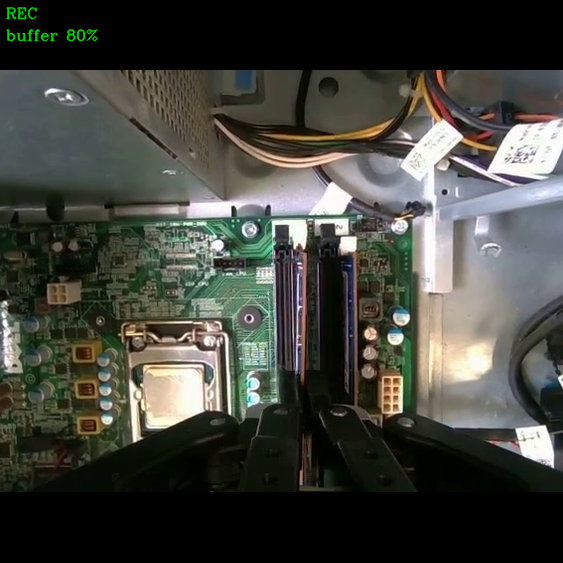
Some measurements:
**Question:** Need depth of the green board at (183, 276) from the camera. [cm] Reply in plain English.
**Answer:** 19.3 cm or so.

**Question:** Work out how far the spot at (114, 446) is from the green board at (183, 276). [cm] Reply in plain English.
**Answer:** They're about 9.6 cm apart.

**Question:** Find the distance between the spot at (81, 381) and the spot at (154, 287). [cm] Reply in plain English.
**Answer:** About 5.8 cm, straight-line.

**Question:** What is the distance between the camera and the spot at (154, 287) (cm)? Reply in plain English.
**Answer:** The spot at (154, 287) sits about 19.3 cm away.

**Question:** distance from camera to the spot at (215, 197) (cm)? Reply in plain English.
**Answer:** It's 18.4 cm away.

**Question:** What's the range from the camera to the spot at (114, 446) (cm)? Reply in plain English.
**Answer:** The spot at (114, 446) sits about 19.9 cm away.

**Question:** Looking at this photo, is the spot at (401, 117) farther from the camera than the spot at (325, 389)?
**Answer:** yes

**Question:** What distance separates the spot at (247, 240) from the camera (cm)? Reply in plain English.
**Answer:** Around 19.2 cm.

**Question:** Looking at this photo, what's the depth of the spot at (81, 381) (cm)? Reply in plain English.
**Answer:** Estimated at 18.9 cm.

